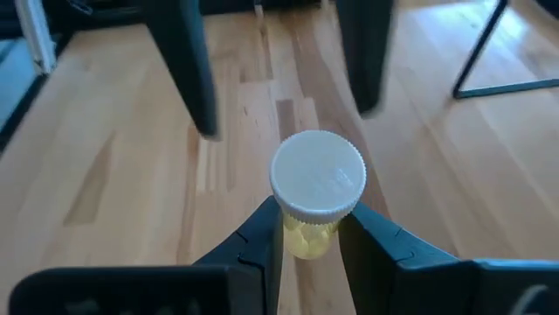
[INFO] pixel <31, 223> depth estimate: 26.7 centimetres
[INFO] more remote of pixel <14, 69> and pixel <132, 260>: Pixel <14, 69>
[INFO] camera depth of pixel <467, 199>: 25.5 centimetres
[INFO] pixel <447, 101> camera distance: 32.6 centimetres
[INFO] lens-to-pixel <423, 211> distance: 25.1 centimetres
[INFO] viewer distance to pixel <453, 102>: 32.4 centimetres
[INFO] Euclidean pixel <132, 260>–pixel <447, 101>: 36.4 centimetres
